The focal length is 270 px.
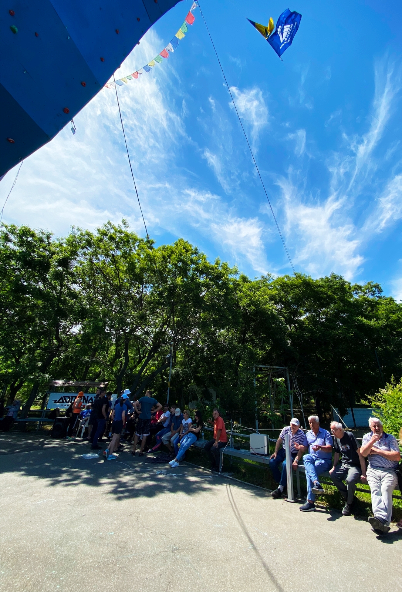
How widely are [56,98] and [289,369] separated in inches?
717

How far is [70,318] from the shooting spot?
13.4 m

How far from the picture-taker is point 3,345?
1238 cm

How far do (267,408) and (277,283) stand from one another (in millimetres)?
9058

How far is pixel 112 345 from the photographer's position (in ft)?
55.3

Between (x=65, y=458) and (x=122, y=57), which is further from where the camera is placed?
(x=65, y=458)

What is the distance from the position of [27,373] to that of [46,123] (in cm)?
1237

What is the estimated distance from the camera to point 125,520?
360 centimetres

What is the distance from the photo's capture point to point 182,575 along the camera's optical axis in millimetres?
2484

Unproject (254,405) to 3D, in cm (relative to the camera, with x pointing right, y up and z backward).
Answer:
(208, -428, -1054)

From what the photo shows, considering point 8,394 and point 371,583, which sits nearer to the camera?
point 371,583

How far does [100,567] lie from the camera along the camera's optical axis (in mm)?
2539

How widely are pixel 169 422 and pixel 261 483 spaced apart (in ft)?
11.4

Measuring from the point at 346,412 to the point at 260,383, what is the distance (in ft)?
27.0

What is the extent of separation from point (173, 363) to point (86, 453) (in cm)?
937

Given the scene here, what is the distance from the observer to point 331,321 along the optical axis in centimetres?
1845

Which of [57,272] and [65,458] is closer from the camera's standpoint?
[65,458]

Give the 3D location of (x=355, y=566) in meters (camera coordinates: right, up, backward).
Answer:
(1.57, -2.76, -2.75)

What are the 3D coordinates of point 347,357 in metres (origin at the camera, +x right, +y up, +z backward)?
(10.18, -4.29, -18.80)

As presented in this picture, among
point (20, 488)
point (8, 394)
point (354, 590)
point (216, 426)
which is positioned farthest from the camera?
point (8, 394)

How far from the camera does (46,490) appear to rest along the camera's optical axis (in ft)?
15.3

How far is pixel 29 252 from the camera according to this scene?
13.5 m

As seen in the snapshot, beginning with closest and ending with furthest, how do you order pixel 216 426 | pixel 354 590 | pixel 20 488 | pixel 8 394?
pixel 354 590 < pixel 20 488 < pixel 216 426 < pixel 8 394
